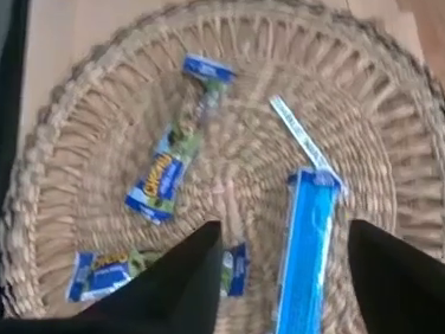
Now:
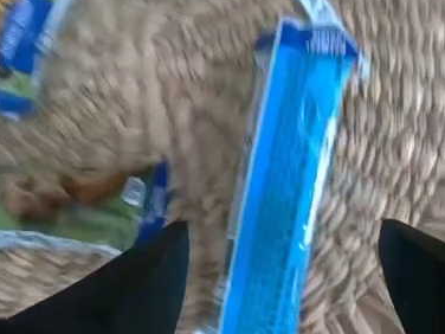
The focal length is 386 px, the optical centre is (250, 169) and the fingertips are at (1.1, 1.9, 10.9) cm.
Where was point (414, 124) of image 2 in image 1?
[375, 219]
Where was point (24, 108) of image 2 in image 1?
[165, 218]
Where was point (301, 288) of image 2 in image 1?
[320, 312]
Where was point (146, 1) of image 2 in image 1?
[227, 159]
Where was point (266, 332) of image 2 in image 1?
out of view
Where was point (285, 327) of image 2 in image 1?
[313, 333]
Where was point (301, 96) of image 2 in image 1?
[313, 207]
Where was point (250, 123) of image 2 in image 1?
[286, 222]
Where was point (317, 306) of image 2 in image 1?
[330, 324]
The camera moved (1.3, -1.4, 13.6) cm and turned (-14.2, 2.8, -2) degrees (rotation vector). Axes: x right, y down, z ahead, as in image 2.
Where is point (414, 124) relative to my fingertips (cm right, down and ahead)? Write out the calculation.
In image 1: (375, 219)
Lens distortion: small
Corrected for the turn = (375, 219) rotated by (14.2, -2.8, 2) degrees = (354, 127)
Disparity in x = 354 − 414 = -60 px
Pixels from centre = 354 − 250 = 104 px
Depth = (focal length × move right − pixels from centre × move ahead) ÷ disparity = (386 × 1.3 − 104 × 13.6) ÷ (-60) = (501.8 − 1414.4) ÷ (-60) = -912.6 ÷ (-60) = 15.2 cm
Right of the camera = (x − centre x) × depth ÷ focal length = (414 − 250) × 15.2 ÷ 386 = 6.5 cm
Down from the camera = (y − centre y) × depth ÷ focal length = (124 − 169) × 15.2 ÷ 386 = -1.8 cm
Offset = (right, down, depth) − fingertips = (6.5, -1.8, 15.2) − (1.1, 1.9, 10.9) = (5.4, -3.7, 4.3) cm
Would closing now pinch that exact spot? no
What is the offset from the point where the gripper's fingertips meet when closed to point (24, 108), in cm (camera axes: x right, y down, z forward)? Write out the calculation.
In image 1: (165, 218)
Lens distortion: small
Corrected for the turn = (165, 218) rotated by (14.2, -2.8, 2) degrees = (145, 118)
Disparity in x = 145 − 24 = 121 px
Pixels from centre = 145 − 250 = -105 px
Depth = (focal length × move right − pixels from centre × move ahead) ÷ disparity = (386 × 1.3 − (-105) × 13.6) ÷ 121 = (501.8 − (-1428)) ÷ 121 = 1929.8 ÷ 121 = 15.9 cm
Right of the camera = (x − centre x) × depth ÷ focal length = (24 − 250) × 15.9 ÷ 386 = -9.3 cm
Down from the camera = (y − centre y) × depth ÷ focal length = (108 − 169) × 15.9 ÷ 386 = -2.5 cm
Offset = (right, down, depth) − fingertips = (-9.3, -2.5, 15.9) − (1.1, 1.9, 10.9) = (-10.4, -4.4, 5.0) cm
Would closing now pinch that exact spot? no
